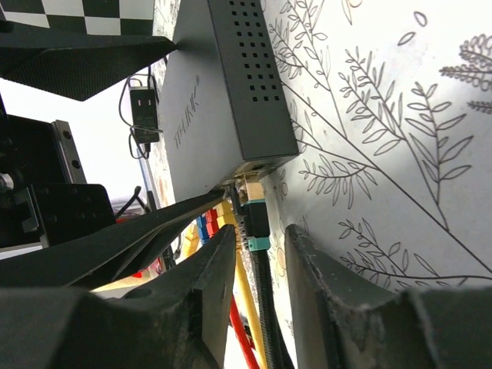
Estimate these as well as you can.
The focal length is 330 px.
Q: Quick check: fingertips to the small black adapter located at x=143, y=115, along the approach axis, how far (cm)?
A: About 27.7 centimeters.
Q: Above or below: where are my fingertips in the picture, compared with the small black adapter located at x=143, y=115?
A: Below.
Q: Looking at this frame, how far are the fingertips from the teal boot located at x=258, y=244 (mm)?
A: About 7 millimeters.
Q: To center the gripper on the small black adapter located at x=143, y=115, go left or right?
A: Left.
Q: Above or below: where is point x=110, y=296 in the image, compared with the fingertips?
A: Below.
